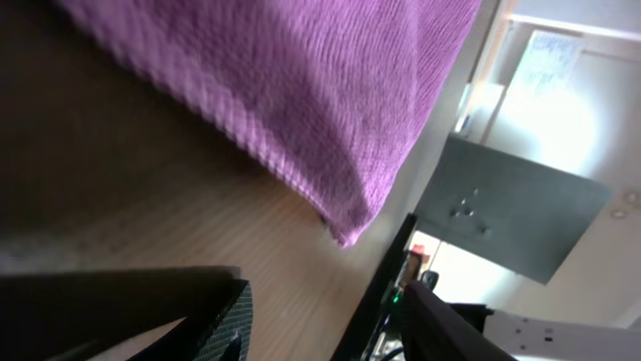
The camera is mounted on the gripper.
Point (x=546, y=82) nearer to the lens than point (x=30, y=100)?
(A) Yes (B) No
(B) No
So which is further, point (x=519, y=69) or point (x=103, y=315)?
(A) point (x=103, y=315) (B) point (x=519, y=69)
(B) point (x=519, y=69)
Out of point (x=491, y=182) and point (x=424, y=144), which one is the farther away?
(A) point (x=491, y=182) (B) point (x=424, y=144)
(A) point (x=491, y=182)
